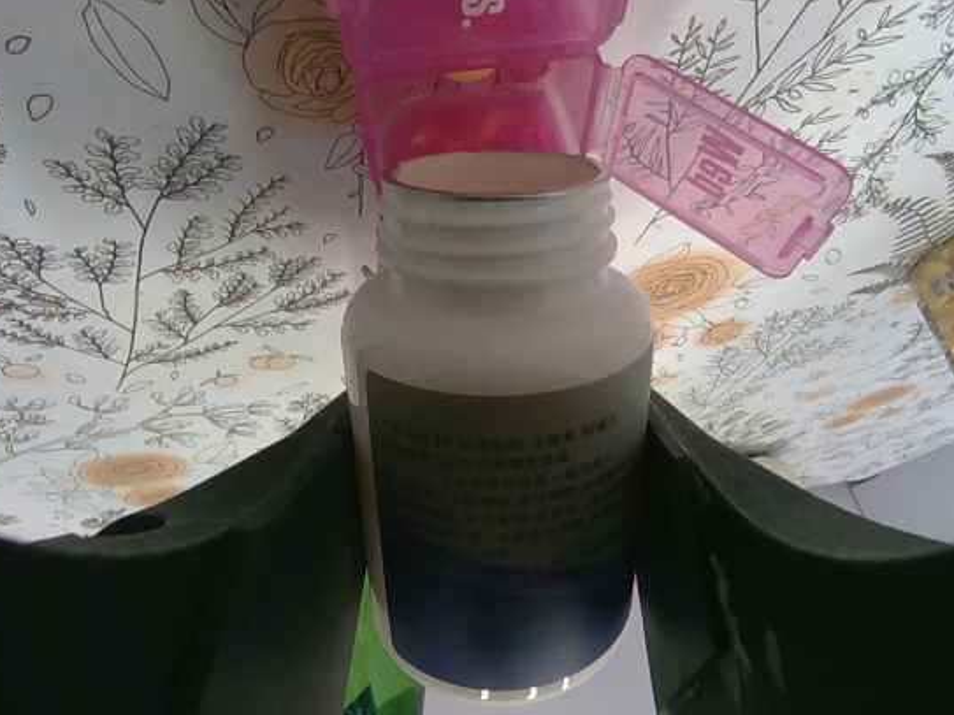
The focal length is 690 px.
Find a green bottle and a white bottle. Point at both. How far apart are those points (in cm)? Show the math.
Green bottle: at (378, 689), depth: about 30.4 cm
White bottle: at (496, 341), depth: about 9.3 cm
Difference in the image plane: about 17.7 cm
Depth difference = 30.4 - 9.3 = 21.1 cm
Straight-line distance = sqrt(difference in the image plane^2 + depth difference^2) = sqrt(17.7^2 + 21.1^2) = 27.5 cm
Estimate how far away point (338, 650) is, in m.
0.107
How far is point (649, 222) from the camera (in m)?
0.189
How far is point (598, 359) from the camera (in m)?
0.096
